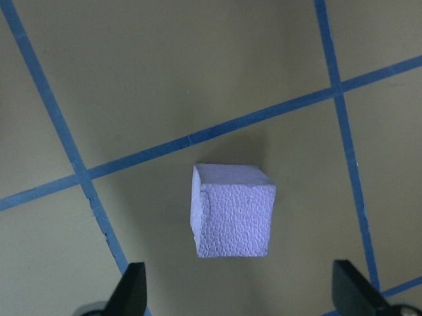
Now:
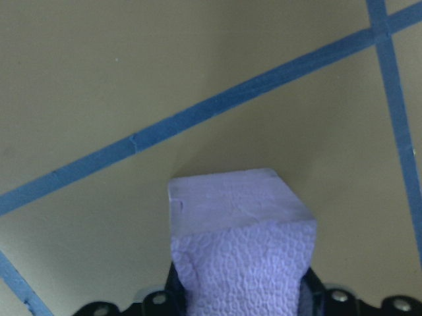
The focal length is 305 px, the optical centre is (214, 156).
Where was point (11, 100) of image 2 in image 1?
[127, 108]
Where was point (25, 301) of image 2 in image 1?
[105, 234]
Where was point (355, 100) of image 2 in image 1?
[320, 128]
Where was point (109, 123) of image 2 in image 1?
[177, 127]
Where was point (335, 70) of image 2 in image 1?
[309, 109]
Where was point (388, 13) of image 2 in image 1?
[341, 80]
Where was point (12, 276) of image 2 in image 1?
[102, 216]
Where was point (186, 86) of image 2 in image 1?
[223, 110]
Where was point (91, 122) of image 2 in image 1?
[168, 125]
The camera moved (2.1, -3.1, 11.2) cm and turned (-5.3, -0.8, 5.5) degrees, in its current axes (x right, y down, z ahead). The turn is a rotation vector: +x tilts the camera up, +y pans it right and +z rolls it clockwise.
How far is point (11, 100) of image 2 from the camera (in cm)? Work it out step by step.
Match in image 1: (127, 108)
Lens distortion: small
Without the rotation = (127, 108) rotated by (5.3, 0.8, -5.5) degrees = (124, 87)
Parallax in x = 124 - 11 = 113 px
Pixels from centre = 124 - 214 = -90 px
Depth = (focal length * move right - pixels from centre * move ahead) / parallax = (305 * 2.1 - (-90) * 11.2) / 113 = (640.5 - (-1008)) / 113 = 1648.5 / 113 = 14.6 cm
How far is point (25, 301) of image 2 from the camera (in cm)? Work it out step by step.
Match in image 1: (105, 234)
Lens distortion: small
Without the rotation = (105, 234) rotated by (5.3, 0.8, -5.5) degrees = (118, 214)
Parallax in x = 118 - 25 = 93 px
Pixels from centre = 118 - 214 = -96 px
Depth = (focal length * move right - pixels from centre * move ahead) / parallax = (305 * 2.1 - (-96) * 11.2) / 93 = (640.5 - (-1075.2)) / 93 = 1715.7 / 93 = 18.4 cm
